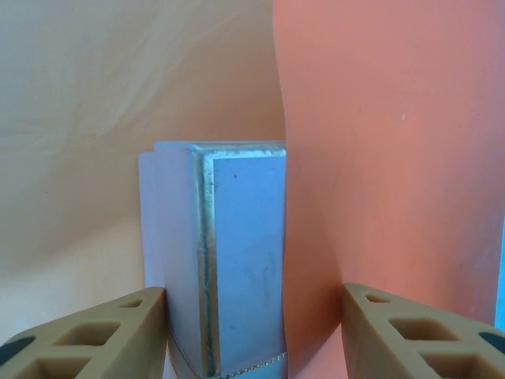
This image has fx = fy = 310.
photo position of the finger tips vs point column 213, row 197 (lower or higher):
Lower.
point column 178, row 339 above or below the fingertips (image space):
Below.
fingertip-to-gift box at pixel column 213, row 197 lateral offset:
0.8 cm left.
